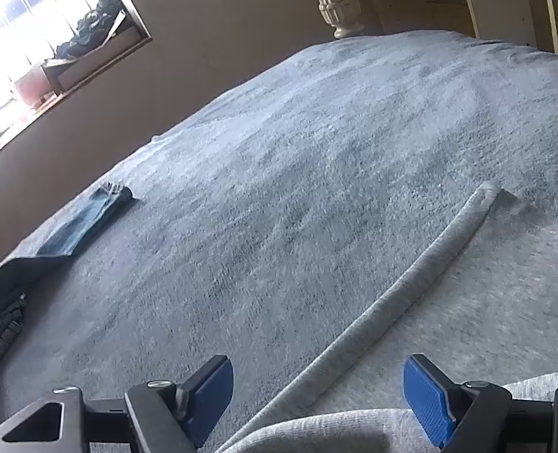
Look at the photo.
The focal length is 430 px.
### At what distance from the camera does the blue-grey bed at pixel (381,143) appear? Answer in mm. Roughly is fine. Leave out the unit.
441

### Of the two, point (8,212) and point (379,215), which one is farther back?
point (8,212)

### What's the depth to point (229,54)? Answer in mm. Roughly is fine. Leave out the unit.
1411

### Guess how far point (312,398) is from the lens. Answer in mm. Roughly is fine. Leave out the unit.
242

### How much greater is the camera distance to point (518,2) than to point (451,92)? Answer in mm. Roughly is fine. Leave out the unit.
628

